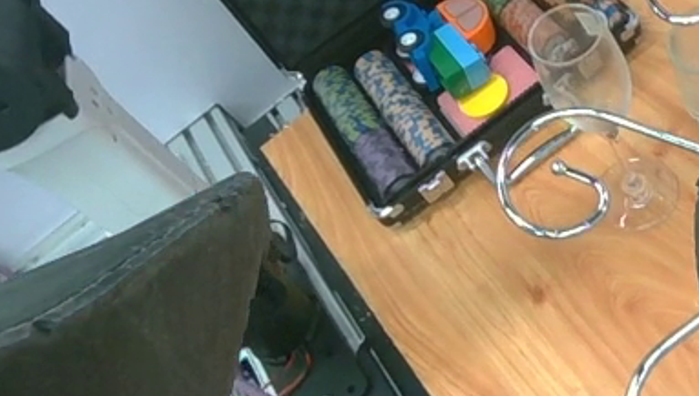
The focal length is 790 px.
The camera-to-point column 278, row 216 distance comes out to 80.4 centimetres.
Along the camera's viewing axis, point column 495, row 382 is 61.6 centimetres out.
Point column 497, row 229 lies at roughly 67.7 centimetres from the camera.
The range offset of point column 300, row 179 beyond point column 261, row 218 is 65.9 centimetres.
